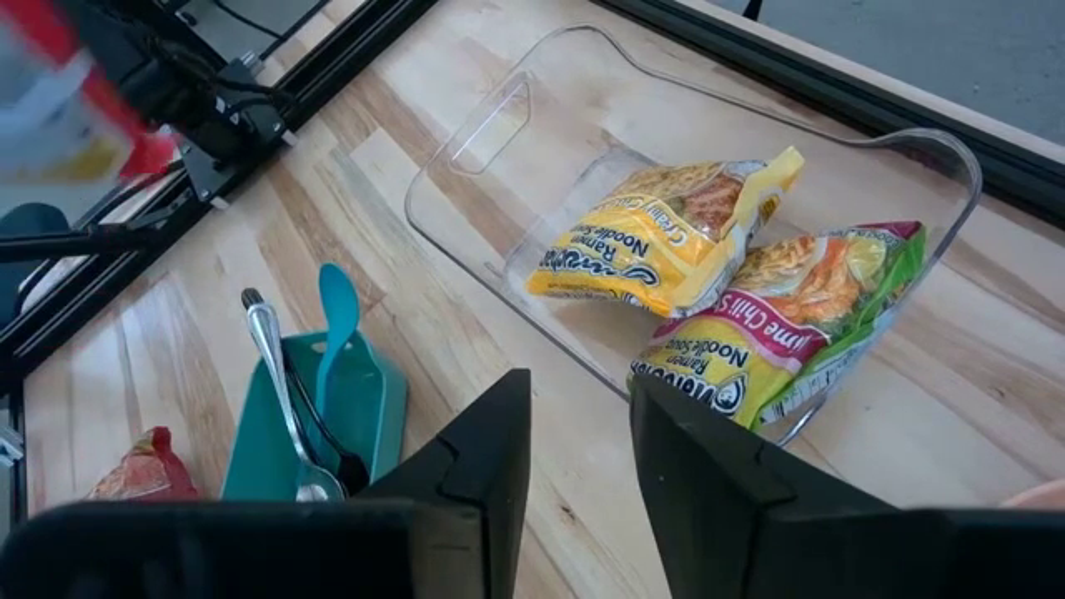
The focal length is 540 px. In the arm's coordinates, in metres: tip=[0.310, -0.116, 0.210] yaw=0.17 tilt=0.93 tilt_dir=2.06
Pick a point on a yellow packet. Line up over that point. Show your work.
Yellow packet: at (653, 252)
Going straight down, the gripper lands at: (709, 521)
Offset right in the picture ~ -0.002 m
Offset up in the picture ~ 0.121 m
Picture right, in the arm's axes = (cos(yaw), sin(yaw)) = (cos(0.17), sin(0.17)) = (0.986, 0.169)
Picture up, in the arm's axes = (-sin(yaw), cos(yaw)) = (-0.169, 0.986)
Move = offset right * picture right + offset up * picture up = -0.002 * (0.986, 0.169) + 0.121 * (-0.169, 0.986) = (-0.022, 0.119) m
Goal = tip + move = (0.310, -0.116) + (-0.022, 0.119) = (0.288, 0.003) m
Distance to move = sqrt((-0.022)**2 + 0.119**2) = 0.121 m
Lined up to begin with (within 0.02 m)? 0.121 >= 0.02, so no
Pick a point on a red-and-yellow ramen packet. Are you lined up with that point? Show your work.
Red-and-yellow ramen packet: at (762, 350)
Going straight down, the gripper lands at: (709, 521)
Offset right in the picture ~ 0.040 m
Offset up in the picture ~ 0.054 m
Picture right, in the arm's axes = (cos(yaw), sin(yaw)) = (cos(0.17), sin(0.17)) = (0.986, 0.169)
Picture up, in the arm's axes = (-sin(yaw), cos(yaw)) = (-0.169, 0.986)
Move = offset right * picture right + offset up * picture up = 0.040 * (0.986, 0.169) + 0.054 * (-0.169, 0.986) = (0.030, 0.060) m
Goal = tip + move = (0.310, -0.116) + (0.030, 0.060) = (0.340, -0.056) m
Distance to move = sqrt(0.030**2 + 0.060**2) = 0.067 m
Lined up (within 0.02 m)? 0.067 >= 0.02, so no
